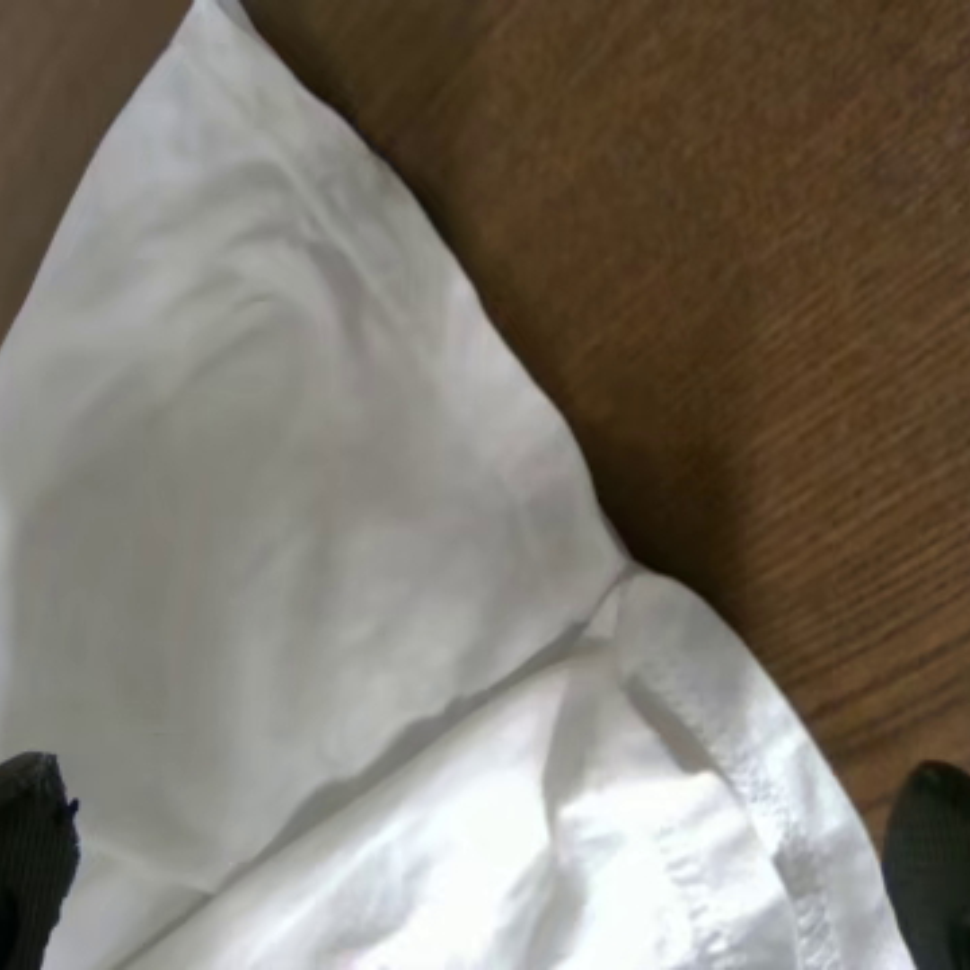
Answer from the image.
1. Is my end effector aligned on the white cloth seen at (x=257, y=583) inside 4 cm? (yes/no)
No
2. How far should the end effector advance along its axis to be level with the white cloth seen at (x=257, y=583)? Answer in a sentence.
Along the tool axis, the white cloth seen at (x=257, y=583) sits beyond the tool tip by 12.3 cm.
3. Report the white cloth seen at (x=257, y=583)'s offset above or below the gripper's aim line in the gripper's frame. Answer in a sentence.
The TCP, moving up or down in the end effector's frame to center on the white cloth seen at (x=257, y=583), needs to go 4.7 cm down.
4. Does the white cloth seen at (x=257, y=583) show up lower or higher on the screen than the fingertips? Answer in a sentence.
The white cloth seen at (x=257, y=583) is higher in the image.
